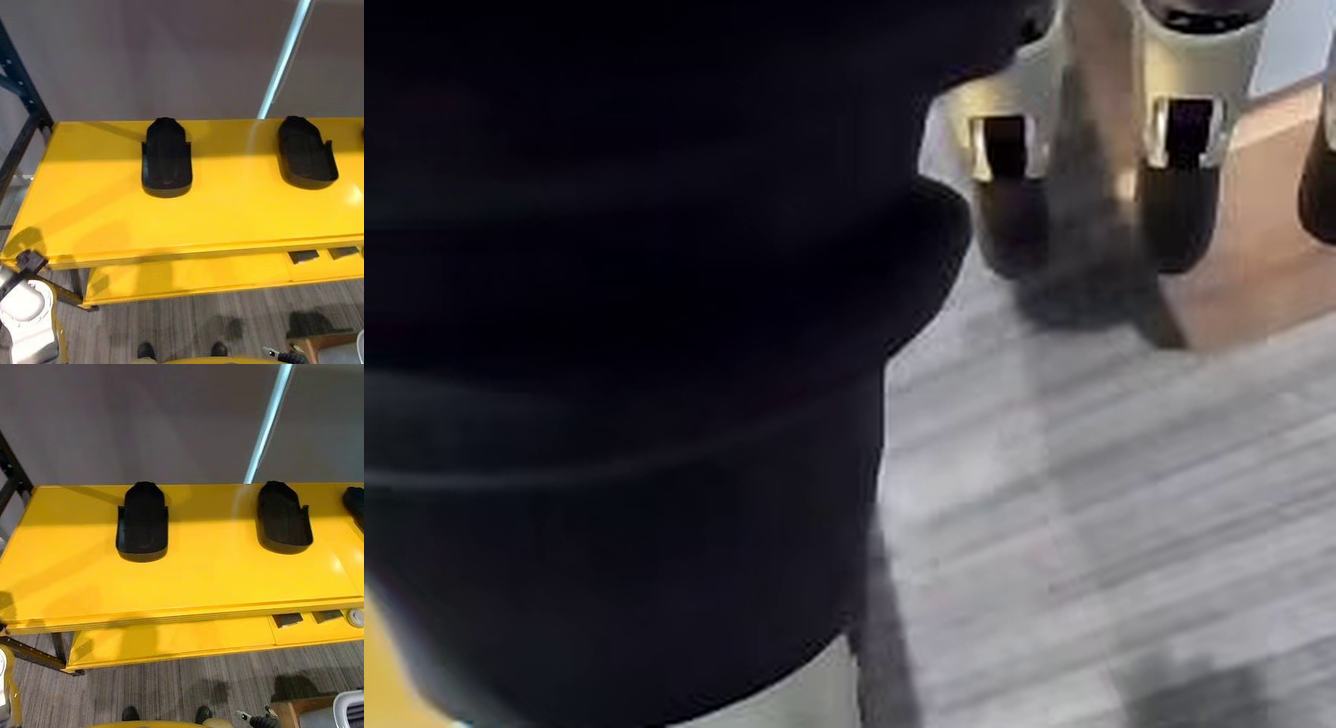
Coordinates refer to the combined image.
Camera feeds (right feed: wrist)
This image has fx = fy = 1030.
**How much is the distance from the surface at column 981, row 436 to the surface at column 885, row 620 (meters)? Use a full sentence.**
The distance separating the surface at column 981, row 436 and the surface at column 885, row 620 is roughly 0.147 meters.

**What's the camera depth reading for the surface at column 885, row 620 (meters)? Use a full sentence.**
From the lens, the surface at column 885, row 620 is about 0.714 meters away.

**closest to cam between the surface at column 1016, row 210 and the surface at column 1221, row 230? Use a full sentence.**
Comparing the surface at column 1016, row 210 with the surface at column 1221, row 230, the nearer to the camera is the surface at column 1016, row 210.

**Is the surface at column 386, row 234 or is the surface at column 981, row 436 the farther one from the camera? Use a full sentence.**
Of the pair the surface at column 386, row 234 and the surface at column 981, row 436, the one farther out is the surface at column 981, row 436.

**Estimate the distance from the camera to the surface at column 1200, row 572. [meters] Use a full sentence.**
The depth of the surface at column 1200, row 572 is 0.618 meters.

